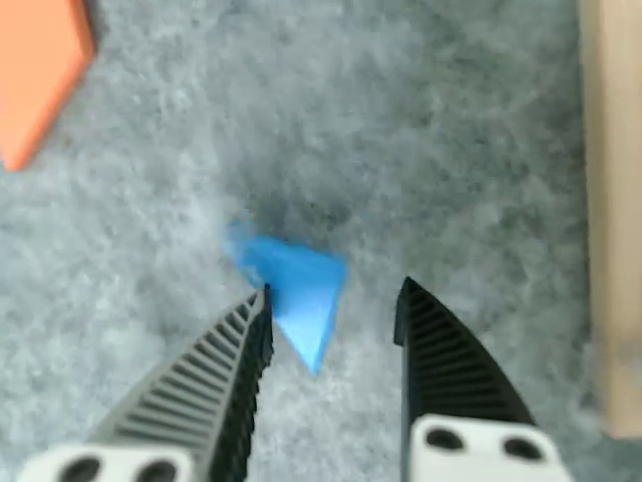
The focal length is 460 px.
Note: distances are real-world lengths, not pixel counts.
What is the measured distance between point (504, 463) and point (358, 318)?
0.078m

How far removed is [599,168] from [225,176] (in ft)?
0.339

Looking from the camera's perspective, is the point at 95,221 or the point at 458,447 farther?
the point at 95,221

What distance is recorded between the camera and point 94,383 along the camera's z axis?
0.515ft

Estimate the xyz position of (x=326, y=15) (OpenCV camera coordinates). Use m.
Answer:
(0.004, -0.059, 0.122)

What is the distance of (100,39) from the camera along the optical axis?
0.425 feet

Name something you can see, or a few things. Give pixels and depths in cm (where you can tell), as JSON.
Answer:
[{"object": "light-blue triangle", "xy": [296, 286]}, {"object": "grey carpet", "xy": [451, 121], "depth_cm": 12.7}]

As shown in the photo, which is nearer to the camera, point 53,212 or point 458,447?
point 458,447

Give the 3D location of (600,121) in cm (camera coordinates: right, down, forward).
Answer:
(7.4, -3.0, 11.7)

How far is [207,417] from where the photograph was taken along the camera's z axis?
82 millimetres

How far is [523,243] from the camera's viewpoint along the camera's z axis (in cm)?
13.5

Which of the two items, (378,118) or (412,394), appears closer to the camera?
(412,394)

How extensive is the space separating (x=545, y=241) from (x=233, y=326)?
3.65 inches

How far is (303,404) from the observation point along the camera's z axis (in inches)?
6.04

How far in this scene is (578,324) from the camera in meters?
0.141

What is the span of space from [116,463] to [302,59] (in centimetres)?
10.4

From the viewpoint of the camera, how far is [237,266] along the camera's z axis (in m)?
0.144

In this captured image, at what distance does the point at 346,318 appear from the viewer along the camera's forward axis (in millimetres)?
146
